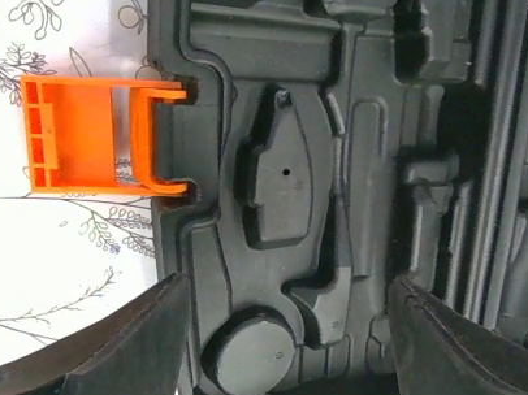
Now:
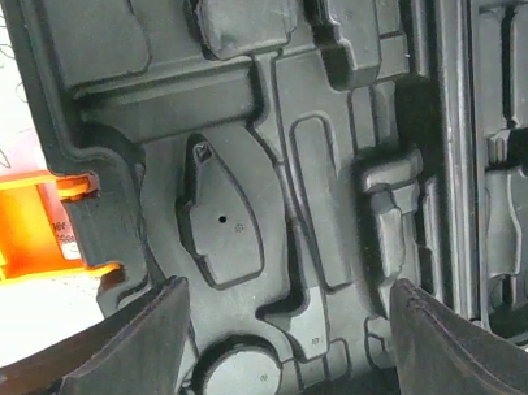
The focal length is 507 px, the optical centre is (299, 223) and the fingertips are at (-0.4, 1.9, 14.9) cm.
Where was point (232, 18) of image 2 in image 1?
out of view
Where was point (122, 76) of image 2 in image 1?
out of view
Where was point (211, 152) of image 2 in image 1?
[291, 102]
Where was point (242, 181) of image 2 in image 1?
[309, 140]
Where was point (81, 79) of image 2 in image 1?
out of view
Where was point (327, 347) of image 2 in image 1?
[341, 335]
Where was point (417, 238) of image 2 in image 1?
[439, 241]
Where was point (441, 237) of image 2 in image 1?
[465, 241]
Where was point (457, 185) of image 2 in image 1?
[489, 192]
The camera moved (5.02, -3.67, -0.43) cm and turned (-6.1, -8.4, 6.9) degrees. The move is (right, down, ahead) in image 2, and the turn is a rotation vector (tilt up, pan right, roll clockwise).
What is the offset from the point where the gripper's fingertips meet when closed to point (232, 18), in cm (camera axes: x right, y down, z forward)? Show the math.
In image 1: out of view, so can't triangulate
Depth ≈ 16.1 cm
Right of the camera = (x − centre x) × depth / focal length = (232 − 299) × 16.1 / 507 = -2.1 cm
Down from the camera = (y − centre y) × depth / focal length = (18 − 223) × 16.1 / 507 = -6.5 cm
Offset = (right, down, depth) − fingertips = (-2.1, -6.5, 16.1) − (-0.4, 1.9, 14.9) = (-1.7, -8.4, 1.2) cm
Between the fingers? no
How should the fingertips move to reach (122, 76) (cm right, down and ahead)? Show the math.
In image 1: out of view, so can't triangulate
Depth ≈ 14.9 cm
Right of the camera = (x − centre x) × depth / focal length = (122 − 299) × 14.9 / 507 = -5.2 cm
Down from the camera = (y − centre y) × depth / focal length = (76 − 223) × 14.9 / 507 = -4.3 cm
Offset = (right, down, depth) − fingertips = (-5.2, -4.3, 14.9) − (-0.4, 1.9, 14.9) = (-4.8, -6.2, 0.0) cm
Between the fingers? no
